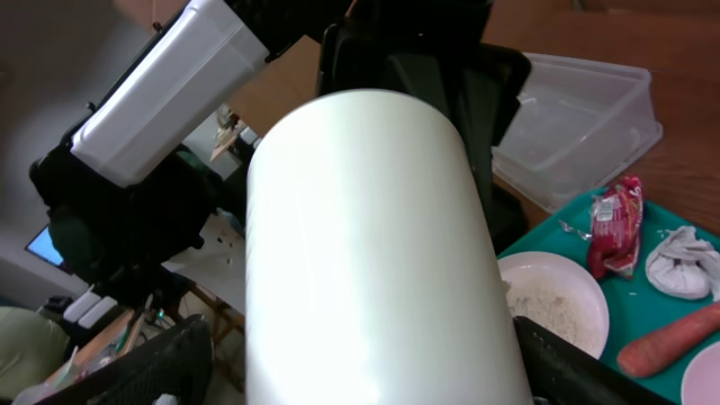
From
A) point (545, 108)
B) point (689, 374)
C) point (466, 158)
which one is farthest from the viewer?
point (545, 108)

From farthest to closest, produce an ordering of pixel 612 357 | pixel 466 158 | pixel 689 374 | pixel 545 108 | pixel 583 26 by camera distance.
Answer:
pixel 583 26
pixel 545 108
pixel 612 357
pixel 689 374
pixel 466 158

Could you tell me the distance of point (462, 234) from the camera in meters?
0.079

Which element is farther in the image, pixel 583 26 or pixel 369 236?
pixel 583 26

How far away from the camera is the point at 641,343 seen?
342 mm

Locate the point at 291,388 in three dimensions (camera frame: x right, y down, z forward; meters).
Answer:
(-0.011, 0.033, 0.064)

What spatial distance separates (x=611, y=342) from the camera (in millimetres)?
378

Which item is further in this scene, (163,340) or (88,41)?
(88,41)

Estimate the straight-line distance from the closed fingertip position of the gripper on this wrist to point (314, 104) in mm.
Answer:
61

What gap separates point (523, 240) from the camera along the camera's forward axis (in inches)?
20.35

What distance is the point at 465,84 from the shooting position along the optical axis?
5.87 inches

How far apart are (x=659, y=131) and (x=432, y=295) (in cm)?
59.7

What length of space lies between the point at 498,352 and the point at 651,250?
46.1 centimetres

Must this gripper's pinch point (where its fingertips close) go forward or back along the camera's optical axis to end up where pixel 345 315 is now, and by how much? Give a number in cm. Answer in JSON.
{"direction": "back", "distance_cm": 2.9}

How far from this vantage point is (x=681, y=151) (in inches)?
18.36

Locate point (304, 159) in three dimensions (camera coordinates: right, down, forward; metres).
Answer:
(-0.012, -0.010, 0.086)

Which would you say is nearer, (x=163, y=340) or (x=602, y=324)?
(x=163, y=340)

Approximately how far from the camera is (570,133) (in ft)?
1.979

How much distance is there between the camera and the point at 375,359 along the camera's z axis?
0.062 m

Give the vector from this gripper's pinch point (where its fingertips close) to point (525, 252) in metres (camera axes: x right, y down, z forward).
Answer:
(0.229, 0.035, 0.397)

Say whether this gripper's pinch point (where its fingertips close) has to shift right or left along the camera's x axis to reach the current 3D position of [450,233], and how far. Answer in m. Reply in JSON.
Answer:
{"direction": "right", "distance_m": 0.020}

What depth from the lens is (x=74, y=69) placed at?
2.876m

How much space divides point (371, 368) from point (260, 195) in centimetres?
5.0

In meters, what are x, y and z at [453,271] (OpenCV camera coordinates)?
(0.019, 0.014, 0.072)

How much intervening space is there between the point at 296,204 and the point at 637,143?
1.898 feet

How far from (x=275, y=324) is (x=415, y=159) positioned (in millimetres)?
47

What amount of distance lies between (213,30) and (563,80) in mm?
596
